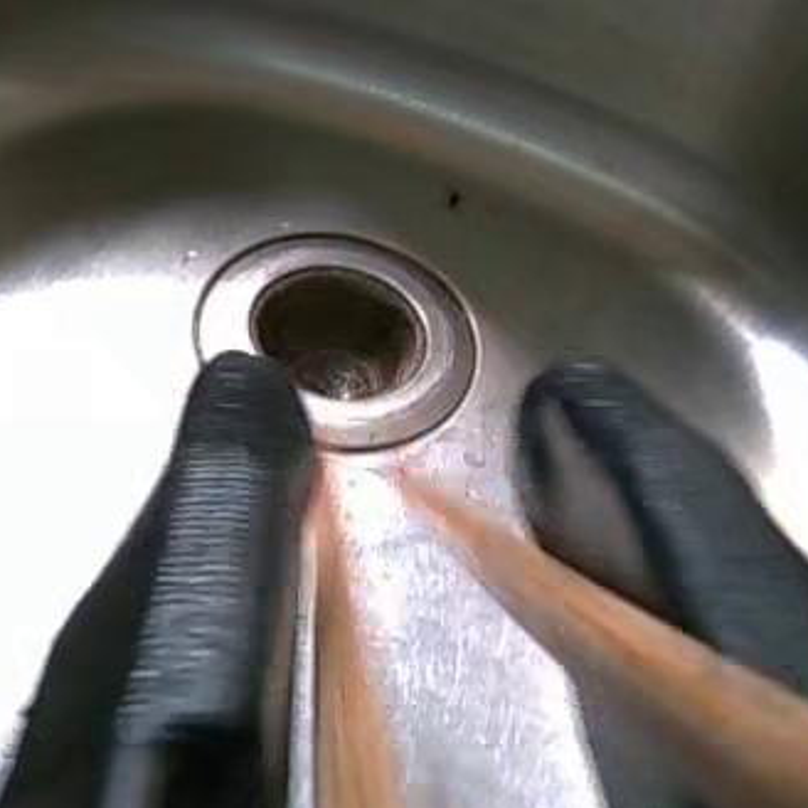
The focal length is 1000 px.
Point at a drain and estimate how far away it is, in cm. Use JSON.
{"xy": [336, 331], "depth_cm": 37.1}
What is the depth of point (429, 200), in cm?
41.4
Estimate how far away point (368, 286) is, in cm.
38.5
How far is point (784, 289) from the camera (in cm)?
36.8
